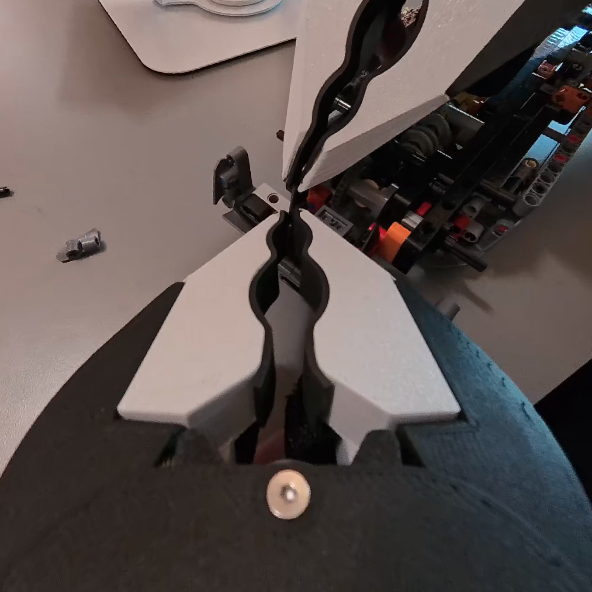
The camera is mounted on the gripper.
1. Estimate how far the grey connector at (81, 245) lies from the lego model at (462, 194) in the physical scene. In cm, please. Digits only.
19.0
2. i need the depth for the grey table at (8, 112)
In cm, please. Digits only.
22.6
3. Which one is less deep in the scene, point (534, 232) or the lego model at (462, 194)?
lego model at (462, 194)
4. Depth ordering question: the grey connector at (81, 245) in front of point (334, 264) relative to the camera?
no
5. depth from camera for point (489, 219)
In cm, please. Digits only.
16.5
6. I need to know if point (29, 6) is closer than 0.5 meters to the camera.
yes
